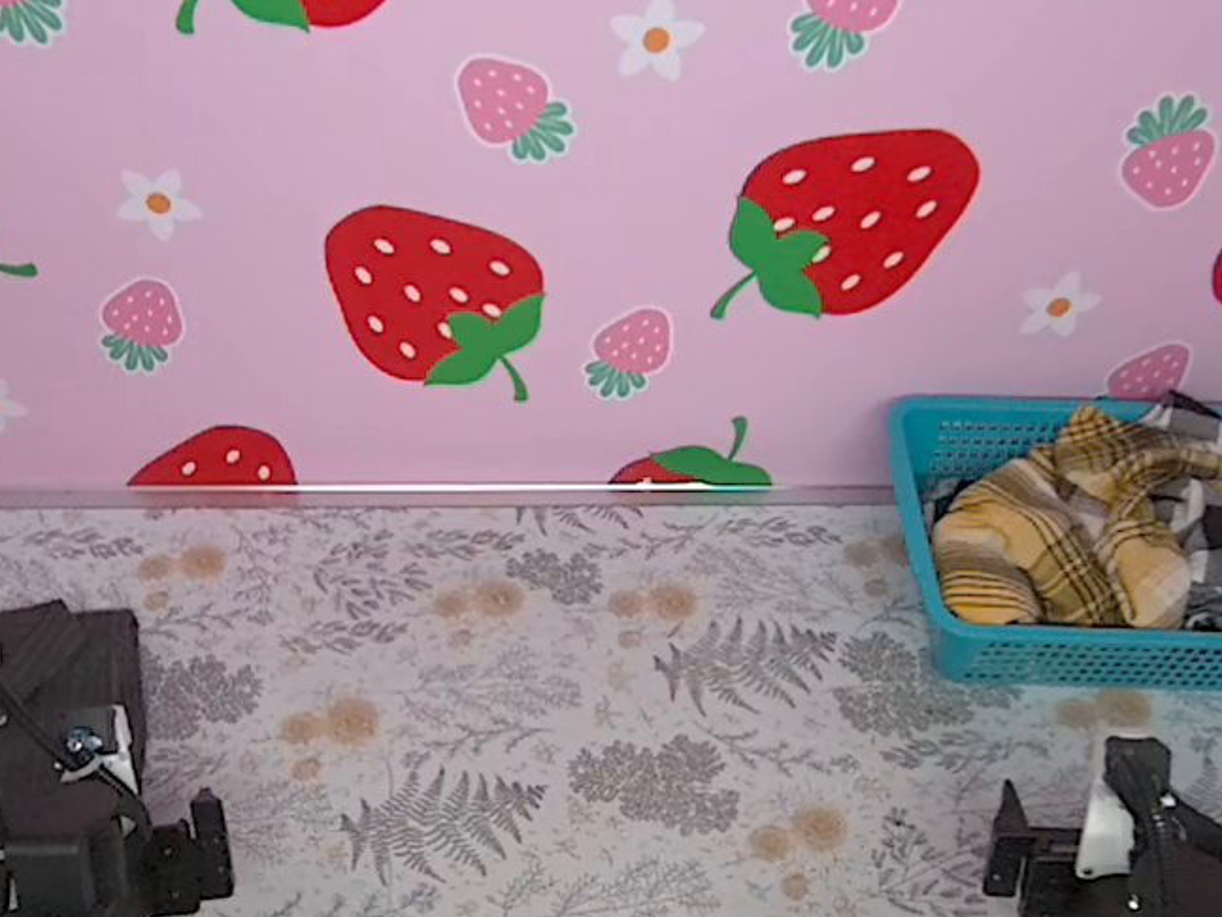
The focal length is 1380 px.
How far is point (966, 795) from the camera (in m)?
1.039
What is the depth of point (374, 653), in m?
1.130
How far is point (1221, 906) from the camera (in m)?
0.722
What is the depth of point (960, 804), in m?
1.037
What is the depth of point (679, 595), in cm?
116.5
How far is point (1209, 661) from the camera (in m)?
1.050
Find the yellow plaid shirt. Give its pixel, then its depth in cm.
(1068, 534), 105.6 cm
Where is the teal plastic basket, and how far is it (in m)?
(985, 655), 1.055 m
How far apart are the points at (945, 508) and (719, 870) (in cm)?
34.8
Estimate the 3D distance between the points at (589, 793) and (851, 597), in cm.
30.2
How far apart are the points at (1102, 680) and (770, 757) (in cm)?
27.2
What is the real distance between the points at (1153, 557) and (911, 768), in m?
0.246
